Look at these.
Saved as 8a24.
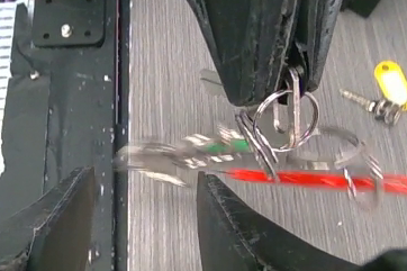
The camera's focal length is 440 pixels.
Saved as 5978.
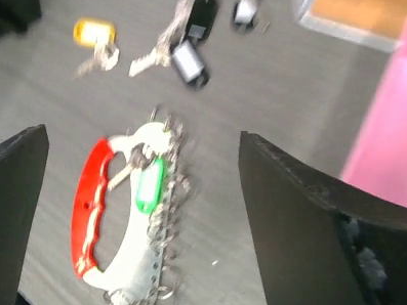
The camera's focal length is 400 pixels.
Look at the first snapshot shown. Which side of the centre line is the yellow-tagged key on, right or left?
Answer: right
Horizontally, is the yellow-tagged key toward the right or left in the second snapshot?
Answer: left
